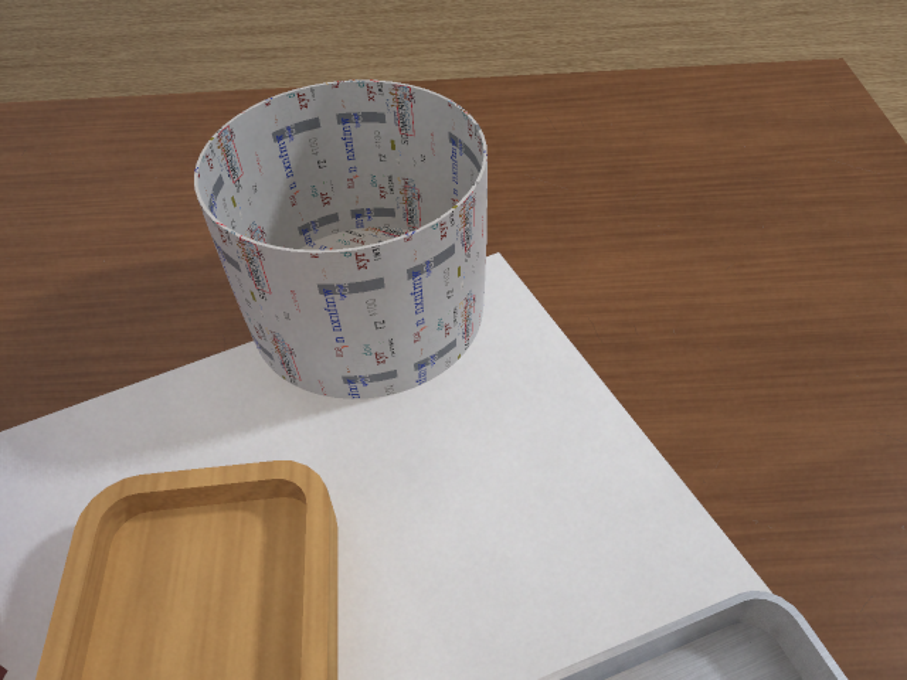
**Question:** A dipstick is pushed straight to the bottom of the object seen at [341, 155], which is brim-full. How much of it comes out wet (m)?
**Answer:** 0.087 m

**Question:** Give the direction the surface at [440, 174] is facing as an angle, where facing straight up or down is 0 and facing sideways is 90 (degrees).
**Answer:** 89 degrees

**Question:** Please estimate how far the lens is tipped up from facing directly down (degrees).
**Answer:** 42 degrees

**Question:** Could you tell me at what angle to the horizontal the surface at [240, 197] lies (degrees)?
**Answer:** 89 degrees

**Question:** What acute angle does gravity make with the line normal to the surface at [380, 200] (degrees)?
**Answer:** 87 degrees

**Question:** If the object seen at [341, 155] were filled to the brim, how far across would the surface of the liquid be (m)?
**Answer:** 0.120 m

